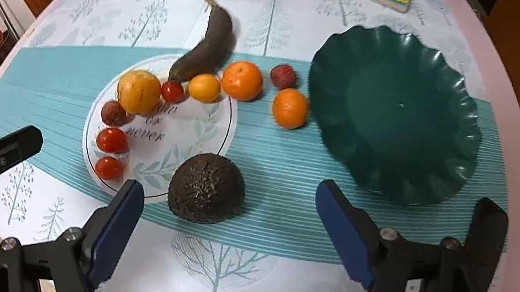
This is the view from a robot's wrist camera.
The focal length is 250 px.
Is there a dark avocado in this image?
yep
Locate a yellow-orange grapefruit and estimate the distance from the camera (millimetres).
(139, 91), 254 mm
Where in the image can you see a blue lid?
blue lid not found
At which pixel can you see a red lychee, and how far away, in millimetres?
(284, 75), 263 mm
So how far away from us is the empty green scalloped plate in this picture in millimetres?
242
